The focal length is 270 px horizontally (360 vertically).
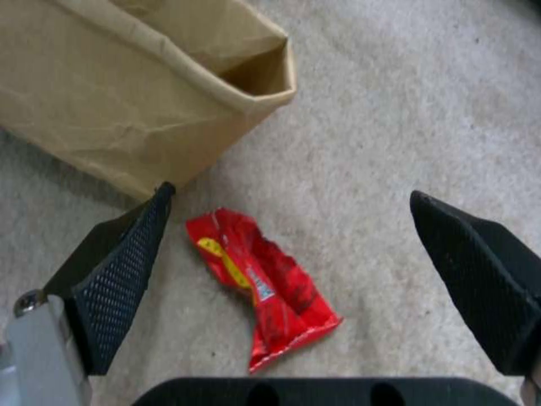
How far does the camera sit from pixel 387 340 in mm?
164

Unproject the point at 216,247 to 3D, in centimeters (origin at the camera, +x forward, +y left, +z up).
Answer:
(14.1, 2.9, -1.7)

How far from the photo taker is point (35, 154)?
0.138 meters

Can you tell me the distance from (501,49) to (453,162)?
0.947ft

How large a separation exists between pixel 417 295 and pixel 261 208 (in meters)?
0.115

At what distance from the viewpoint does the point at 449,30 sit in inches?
15.00

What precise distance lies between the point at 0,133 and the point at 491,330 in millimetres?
214

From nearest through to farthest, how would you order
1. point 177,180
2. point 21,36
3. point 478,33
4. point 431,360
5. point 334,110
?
point 21,36 → point 177,180 → point 431,360 → point 334,110 → point 478,33

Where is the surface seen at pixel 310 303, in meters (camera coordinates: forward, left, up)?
(0.150, -0.021, -0.041)

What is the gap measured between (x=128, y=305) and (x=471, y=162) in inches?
12.26

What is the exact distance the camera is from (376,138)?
9.28 inches

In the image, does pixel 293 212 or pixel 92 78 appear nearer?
pixel 92 78

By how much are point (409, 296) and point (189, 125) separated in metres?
0.161

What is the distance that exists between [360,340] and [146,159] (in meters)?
0.135

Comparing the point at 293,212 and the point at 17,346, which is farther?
the point at 293,212

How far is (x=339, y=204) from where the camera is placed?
19.4 centimetres

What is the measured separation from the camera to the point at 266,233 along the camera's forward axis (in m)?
0.166

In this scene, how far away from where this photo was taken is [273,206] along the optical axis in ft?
0.575

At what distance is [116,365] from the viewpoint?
0.386 feet

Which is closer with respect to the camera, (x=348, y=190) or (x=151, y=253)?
(x=151, y=253)

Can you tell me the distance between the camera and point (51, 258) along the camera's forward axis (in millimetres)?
124

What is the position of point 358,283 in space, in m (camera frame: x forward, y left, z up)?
(0.174, -0.054, -0.038)

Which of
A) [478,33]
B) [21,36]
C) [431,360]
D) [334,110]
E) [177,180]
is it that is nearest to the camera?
[21,36]
